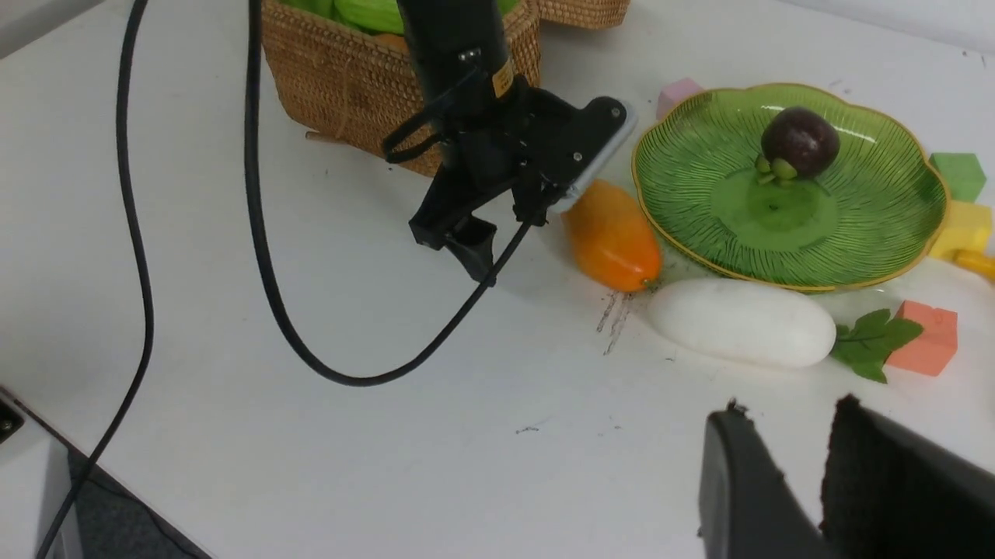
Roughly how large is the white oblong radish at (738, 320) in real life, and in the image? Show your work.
Physical size ≈ 12.9 cm
Endpoints: (650, 303), (834, 339)
Apparent size = √((834 - 650)² + (339 - 303)²) = 187 px
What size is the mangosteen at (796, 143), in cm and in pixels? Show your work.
Physical size ≈ 5.9 cm
Endpoints: (794, 106), (799, 177)
Apparent size = √((799 - 794)² + (177 - 106)²) = 71 px
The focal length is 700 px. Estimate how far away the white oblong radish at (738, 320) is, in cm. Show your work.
Distance from the camera = focal length × physical size / apparent size = 700 × 12.9 / 187 = 48.3 cm
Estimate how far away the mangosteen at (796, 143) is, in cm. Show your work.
Distance from the camera = focal length × physical size / apparent size = 700 × 5.9 / 71 = 58.2 cm
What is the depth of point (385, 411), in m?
0.516
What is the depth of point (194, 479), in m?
0.494
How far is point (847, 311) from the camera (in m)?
0.549
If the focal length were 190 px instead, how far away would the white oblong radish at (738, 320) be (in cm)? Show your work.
Distance from the camera = focal length × physical size / apparent size = 190 × 12.9 / 187 = 13.1 cm
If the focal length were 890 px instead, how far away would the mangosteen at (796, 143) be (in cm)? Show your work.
Distance from the camera = focal length × physical size / apparent size = 890 × 5.9 / 71 = 74.0 cm
